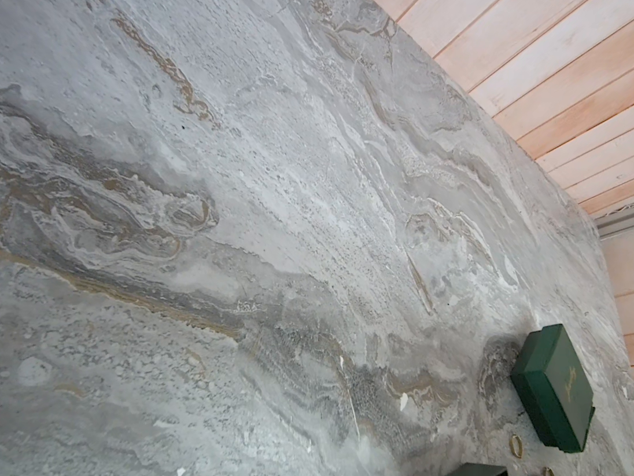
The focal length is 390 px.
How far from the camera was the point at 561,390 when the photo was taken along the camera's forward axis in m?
0.347

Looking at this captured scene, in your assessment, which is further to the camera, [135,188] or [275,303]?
[275,303]

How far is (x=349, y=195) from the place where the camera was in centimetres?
29.4

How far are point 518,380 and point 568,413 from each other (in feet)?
0.162

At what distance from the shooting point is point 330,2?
1.183 feet

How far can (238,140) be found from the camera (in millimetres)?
244

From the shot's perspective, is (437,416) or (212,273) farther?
(437,416)

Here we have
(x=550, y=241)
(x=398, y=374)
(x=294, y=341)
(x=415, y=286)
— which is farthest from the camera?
(x=550, y=241)

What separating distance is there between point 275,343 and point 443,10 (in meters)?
0.396

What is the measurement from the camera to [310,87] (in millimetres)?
306

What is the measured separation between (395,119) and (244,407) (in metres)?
0.278

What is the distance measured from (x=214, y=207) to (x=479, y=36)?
0.400 m

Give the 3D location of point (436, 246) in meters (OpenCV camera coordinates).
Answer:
(0.108, 0.009, 0.350)

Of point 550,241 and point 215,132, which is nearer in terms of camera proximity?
point 215,132

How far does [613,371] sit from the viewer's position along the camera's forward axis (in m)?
0.562

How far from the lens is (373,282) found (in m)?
0.281

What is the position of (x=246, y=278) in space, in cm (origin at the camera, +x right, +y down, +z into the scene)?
(-3.9, 2.2, 21.6)

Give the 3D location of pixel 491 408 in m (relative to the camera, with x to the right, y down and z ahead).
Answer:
(0.155, 0.142, 0.328)

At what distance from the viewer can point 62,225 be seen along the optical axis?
0.168m

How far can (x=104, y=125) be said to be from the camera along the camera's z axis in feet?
0.640

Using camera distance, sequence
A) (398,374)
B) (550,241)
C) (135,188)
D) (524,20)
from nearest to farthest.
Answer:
1. (135,188)
2. (398,374)
3. (524,20)
4. (550,241)

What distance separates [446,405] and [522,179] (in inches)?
14.60

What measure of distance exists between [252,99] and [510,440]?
1.109 ft
